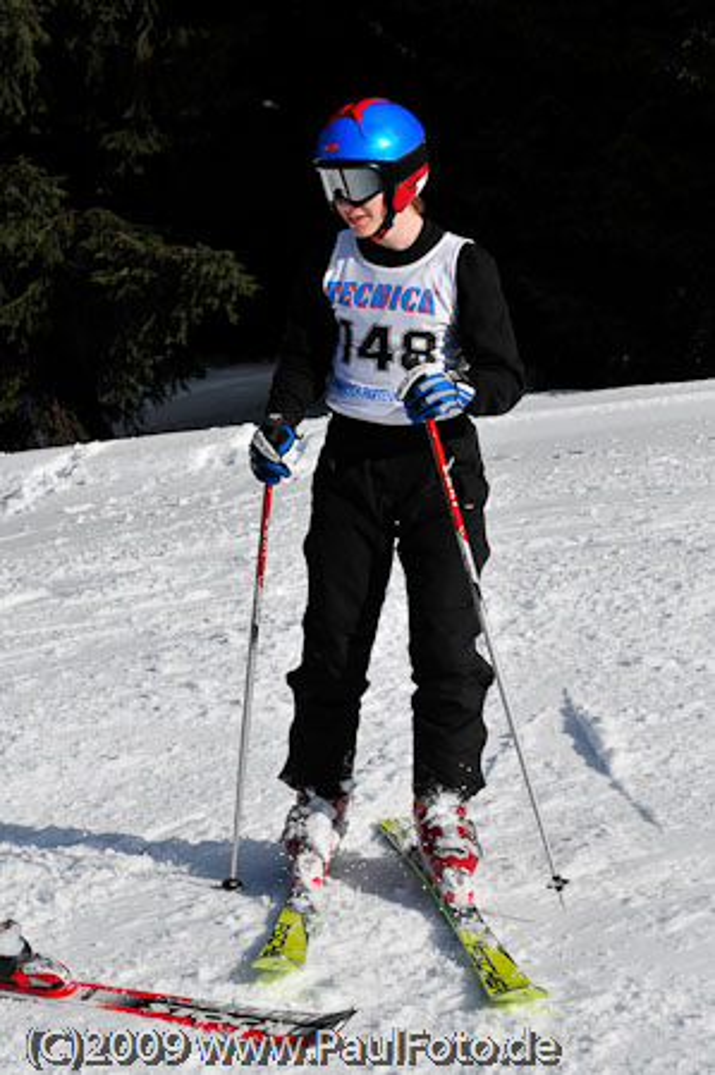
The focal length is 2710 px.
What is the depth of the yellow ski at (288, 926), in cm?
691.8
